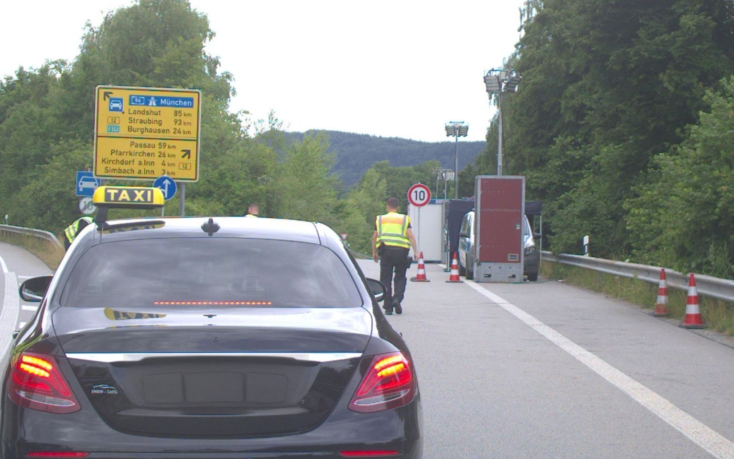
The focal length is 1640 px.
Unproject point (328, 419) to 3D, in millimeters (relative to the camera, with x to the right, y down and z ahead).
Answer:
(-150, 722, 6275)

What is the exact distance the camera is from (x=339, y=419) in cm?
635

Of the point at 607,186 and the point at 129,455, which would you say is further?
the point at 607,186

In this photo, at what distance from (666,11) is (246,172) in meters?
22.9

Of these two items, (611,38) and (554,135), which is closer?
(611,38)

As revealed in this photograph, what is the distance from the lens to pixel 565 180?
58.8 metres

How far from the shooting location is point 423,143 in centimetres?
4187

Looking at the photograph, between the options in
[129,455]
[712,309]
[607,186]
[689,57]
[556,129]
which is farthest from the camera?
[556,129]

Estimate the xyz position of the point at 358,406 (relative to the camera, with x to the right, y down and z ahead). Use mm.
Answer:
(-35, 687, 6409)

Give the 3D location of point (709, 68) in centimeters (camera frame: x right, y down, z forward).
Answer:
(846, -395, 4061)

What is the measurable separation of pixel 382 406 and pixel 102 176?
166 ft

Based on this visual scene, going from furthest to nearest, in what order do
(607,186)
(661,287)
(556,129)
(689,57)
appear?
(556,129), (607,186), (689,57), (661,287)

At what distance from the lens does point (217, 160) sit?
51762mm

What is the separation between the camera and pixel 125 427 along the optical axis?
246 inches

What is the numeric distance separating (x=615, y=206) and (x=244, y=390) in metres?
41.9

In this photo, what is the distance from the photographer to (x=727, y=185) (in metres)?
25.4

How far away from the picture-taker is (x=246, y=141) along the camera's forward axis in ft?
211

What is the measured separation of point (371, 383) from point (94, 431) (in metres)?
1.10

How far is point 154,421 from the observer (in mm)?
6254

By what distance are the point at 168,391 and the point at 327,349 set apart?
2.16 ft

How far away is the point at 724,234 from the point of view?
1009 inches

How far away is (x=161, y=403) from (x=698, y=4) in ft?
118

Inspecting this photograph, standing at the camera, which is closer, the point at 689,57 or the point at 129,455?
the point at 129,455
